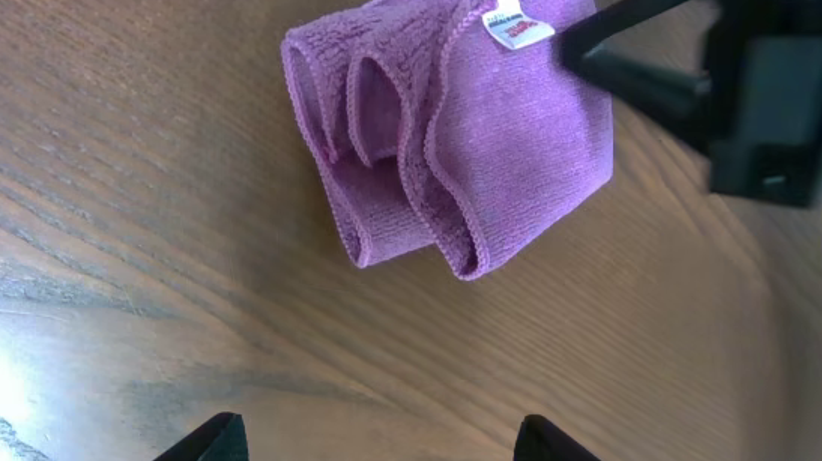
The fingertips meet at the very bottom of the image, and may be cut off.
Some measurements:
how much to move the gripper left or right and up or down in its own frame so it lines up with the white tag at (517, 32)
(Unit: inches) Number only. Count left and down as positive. [-2.2, -2.8]
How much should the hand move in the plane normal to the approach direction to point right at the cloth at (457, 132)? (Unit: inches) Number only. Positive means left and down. [-1.2, -1.4]
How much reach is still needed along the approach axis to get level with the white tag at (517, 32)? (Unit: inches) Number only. 5.5
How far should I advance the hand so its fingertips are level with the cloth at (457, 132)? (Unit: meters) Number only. 0.115
